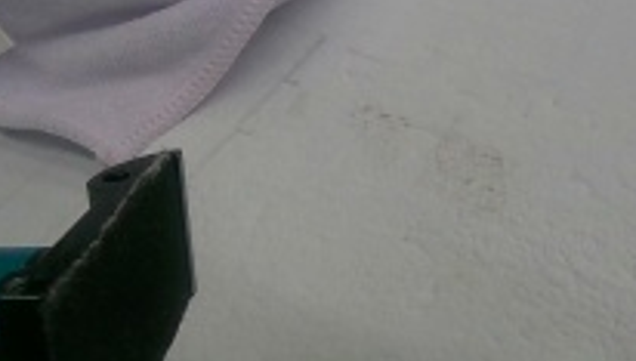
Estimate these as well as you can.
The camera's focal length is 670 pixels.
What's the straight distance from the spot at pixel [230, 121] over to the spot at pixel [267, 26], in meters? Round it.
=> Around 0.05 meters.
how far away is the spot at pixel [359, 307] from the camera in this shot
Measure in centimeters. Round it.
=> Looks like 15 centimeters.
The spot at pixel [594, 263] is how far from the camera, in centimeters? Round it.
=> Looks like 15 centimeters.
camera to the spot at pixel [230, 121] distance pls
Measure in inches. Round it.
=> About 8 inches from the camera.
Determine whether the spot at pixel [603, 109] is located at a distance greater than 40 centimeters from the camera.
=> No
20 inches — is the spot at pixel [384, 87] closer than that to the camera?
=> Yes
